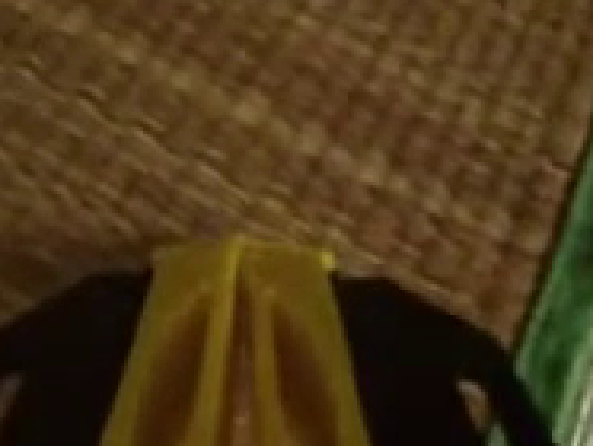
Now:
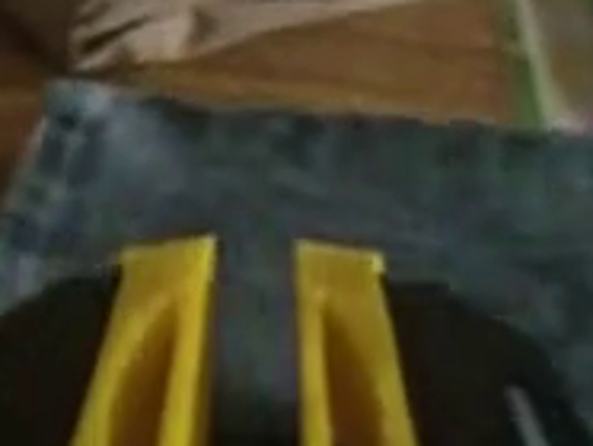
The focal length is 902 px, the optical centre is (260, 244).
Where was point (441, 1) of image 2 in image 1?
out of view
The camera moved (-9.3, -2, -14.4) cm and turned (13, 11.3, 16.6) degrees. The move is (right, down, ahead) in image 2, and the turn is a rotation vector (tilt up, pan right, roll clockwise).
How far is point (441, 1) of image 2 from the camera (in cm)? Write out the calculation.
Same point in image 1: out of view, so can't triangulate
Depth by eye ≈ 59.4 cm
